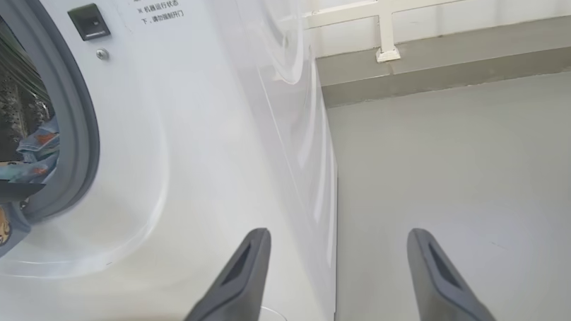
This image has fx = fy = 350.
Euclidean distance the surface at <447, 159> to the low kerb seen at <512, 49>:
44.5 cm
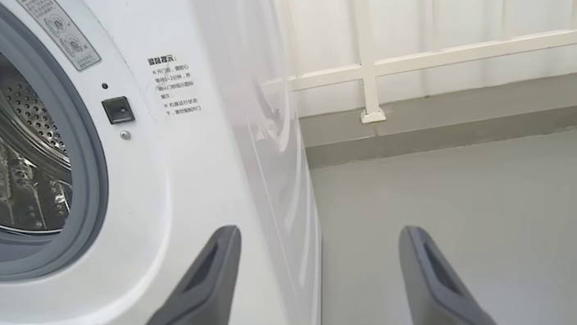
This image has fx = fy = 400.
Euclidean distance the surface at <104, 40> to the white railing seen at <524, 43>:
104.8 cm
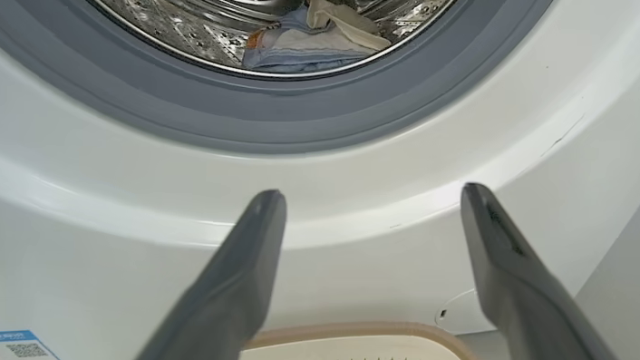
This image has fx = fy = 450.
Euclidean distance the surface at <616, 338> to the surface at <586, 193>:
27.7 cm
